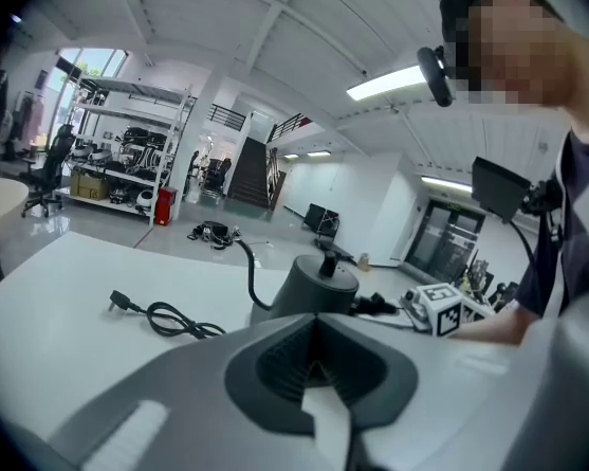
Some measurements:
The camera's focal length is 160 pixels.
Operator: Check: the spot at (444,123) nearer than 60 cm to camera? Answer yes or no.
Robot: no
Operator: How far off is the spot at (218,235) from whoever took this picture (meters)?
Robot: around 2.368 m
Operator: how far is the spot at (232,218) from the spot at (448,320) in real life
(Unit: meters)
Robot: around 3.169 m
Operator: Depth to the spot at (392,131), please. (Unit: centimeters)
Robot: around 232.0 cm
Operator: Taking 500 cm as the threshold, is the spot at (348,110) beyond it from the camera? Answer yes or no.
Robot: no
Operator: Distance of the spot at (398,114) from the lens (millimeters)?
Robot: around 1613 mm
